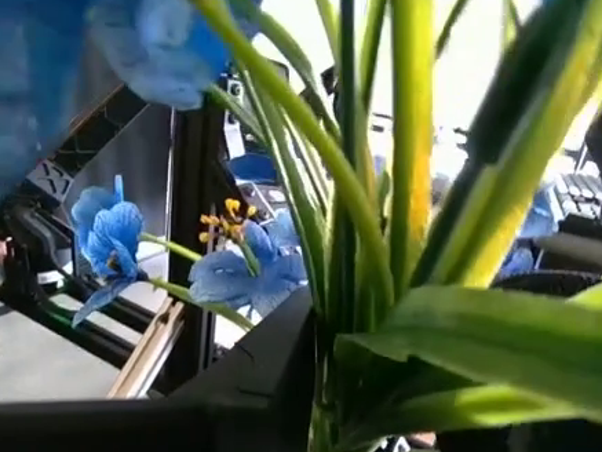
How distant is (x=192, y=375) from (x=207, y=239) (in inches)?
5.58

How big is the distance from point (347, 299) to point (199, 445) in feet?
0.21

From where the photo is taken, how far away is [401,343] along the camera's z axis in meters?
0.08

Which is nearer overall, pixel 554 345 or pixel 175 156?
pixel 554 345

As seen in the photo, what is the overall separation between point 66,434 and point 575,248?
2.278 feet

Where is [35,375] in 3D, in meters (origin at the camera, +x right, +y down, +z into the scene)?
(-0.909, 0.514, 1.581)

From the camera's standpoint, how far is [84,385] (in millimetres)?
1546

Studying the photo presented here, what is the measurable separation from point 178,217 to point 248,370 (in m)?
0.30

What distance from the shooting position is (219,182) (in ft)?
1.11

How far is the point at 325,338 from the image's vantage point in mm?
99

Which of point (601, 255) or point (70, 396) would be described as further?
point (70, 396)

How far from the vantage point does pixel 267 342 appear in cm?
7.5

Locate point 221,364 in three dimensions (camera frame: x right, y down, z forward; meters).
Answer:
(-0.012, 0.021, 0.068)

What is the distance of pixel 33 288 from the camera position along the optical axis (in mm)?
516

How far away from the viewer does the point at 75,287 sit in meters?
0.54

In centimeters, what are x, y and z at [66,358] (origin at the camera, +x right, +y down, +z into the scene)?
(-84.8, 48.4, 167.1)

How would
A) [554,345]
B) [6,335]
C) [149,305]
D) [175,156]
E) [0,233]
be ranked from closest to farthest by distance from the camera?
[554,345] → [175,156] → [0,233] → [149,305] → [6,335]

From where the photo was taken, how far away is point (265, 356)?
7.0cm

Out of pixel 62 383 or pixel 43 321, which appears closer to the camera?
pixel 43 321

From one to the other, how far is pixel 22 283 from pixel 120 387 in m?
0.23

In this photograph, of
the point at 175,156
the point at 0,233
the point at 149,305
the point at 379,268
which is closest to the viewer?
the point at 379,268

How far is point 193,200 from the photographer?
1.132ft

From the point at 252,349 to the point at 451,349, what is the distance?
31mm
